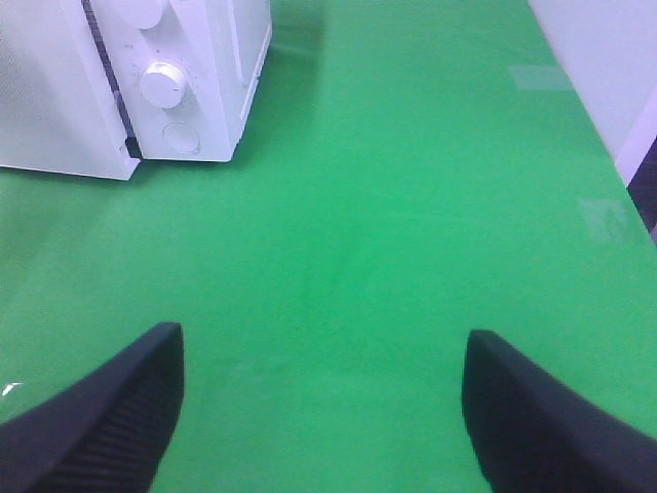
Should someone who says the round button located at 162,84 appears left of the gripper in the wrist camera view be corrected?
No.
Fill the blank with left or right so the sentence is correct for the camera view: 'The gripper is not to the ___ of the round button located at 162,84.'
Left.
